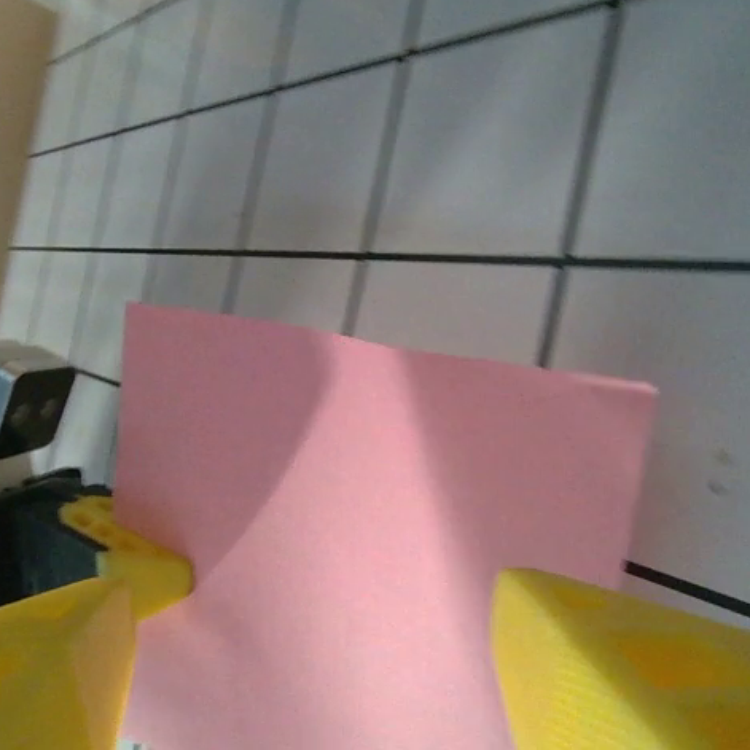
The distance from the fingertips to the sheet seen at (x=390, y=494) is 0.12 metres.
